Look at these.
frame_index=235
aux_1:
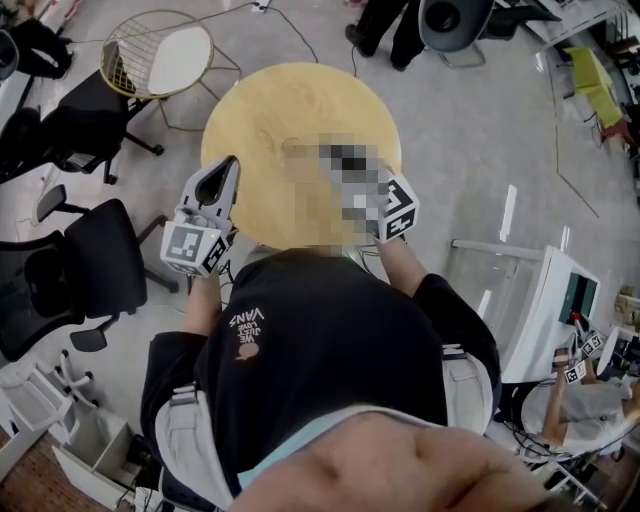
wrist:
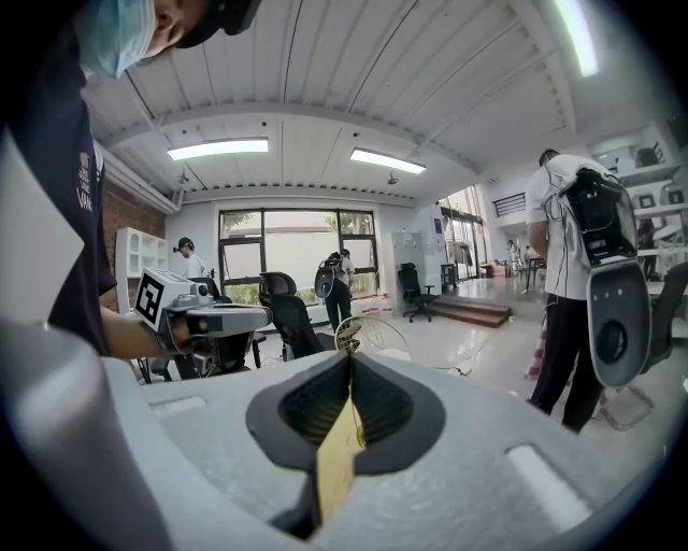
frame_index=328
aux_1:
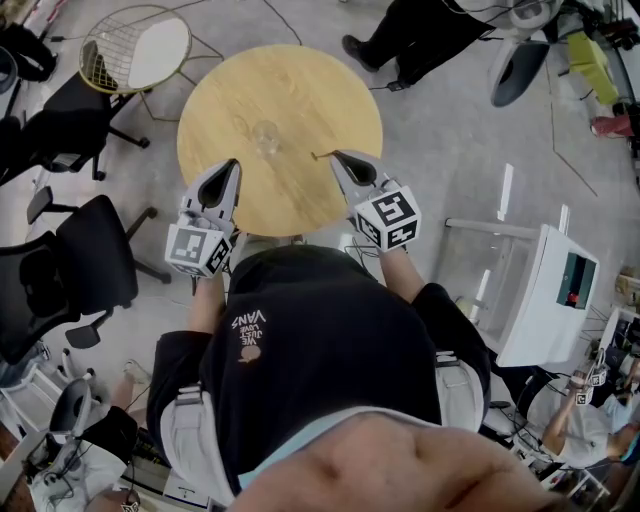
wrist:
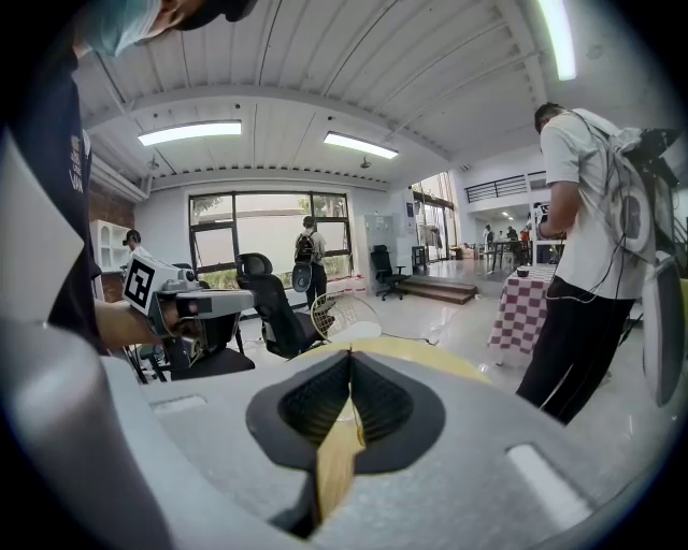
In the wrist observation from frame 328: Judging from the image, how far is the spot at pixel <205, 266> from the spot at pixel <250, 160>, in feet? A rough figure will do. about 8 feet
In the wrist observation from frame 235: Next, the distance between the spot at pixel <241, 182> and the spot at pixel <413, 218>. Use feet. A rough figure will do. about 14 feet
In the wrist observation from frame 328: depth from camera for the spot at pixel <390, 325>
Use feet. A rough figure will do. about 7 feet
